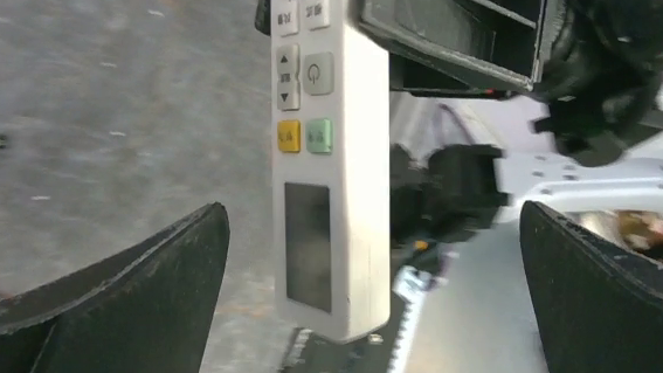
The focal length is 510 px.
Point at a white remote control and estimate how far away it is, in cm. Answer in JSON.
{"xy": [331, 182], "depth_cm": 14.1}
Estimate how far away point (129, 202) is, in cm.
37.2
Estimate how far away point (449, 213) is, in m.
0.466
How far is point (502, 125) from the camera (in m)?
0.765
